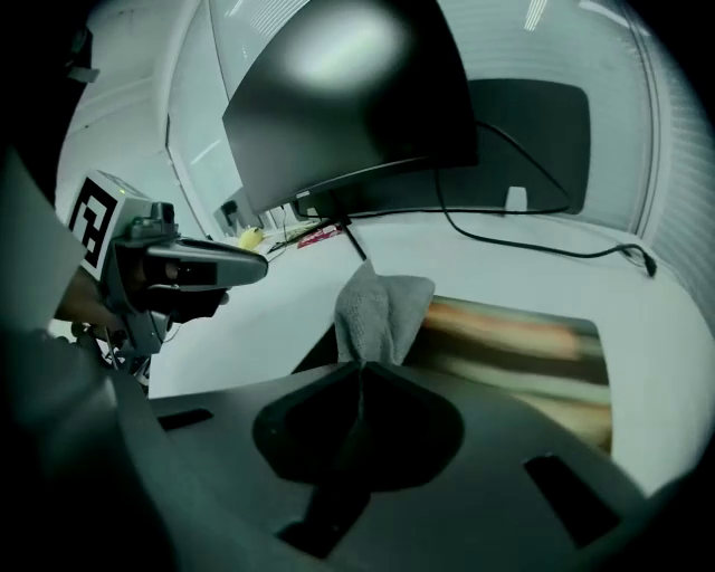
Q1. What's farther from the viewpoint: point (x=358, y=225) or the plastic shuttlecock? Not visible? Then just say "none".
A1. none

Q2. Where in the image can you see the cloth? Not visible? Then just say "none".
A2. (x=380, y=311)

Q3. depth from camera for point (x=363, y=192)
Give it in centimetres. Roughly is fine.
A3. 42 cm.

